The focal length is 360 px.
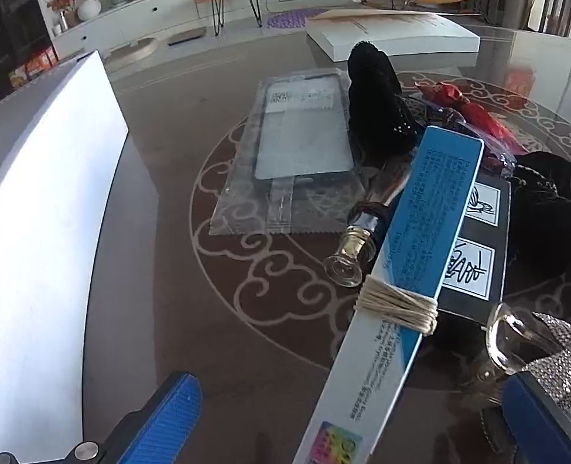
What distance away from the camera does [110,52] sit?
238.5cm

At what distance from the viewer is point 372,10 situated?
0.44m

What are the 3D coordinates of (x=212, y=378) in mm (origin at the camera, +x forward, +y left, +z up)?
(171, 39, -73)

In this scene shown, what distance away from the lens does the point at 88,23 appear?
218.4 centimetres

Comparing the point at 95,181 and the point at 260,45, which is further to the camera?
the point at 260,45

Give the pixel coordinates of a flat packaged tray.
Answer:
(298,135)

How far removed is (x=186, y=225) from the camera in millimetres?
247

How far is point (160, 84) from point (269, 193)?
310 millimetres

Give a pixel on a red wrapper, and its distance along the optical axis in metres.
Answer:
[468,111], 0.254 metres

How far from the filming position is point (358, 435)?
0.10 m

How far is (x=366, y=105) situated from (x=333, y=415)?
21.2cm

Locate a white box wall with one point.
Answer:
[12, 239]

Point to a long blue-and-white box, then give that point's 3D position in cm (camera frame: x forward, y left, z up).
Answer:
[399,287], at (10.8, -3.5, -1.7)

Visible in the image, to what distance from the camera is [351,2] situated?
232.1 cm

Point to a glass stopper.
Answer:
(351, 257)

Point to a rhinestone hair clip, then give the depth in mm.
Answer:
(562,368), 93 mm

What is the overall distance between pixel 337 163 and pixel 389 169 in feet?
0.12

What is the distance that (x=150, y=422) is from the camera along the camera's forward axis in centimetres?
8.0

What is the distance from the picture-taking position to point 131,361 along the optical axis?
0.607 feet

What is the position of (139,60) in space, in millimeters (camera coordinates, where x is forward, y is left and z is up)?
(2207, 1070, 1212)

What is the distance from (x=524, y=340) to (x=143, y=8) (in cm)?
298.6

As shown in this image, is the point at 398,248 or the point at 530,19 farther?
the point at 530,19

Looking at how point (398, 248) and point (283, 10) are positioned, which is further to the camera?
point (283, 10)
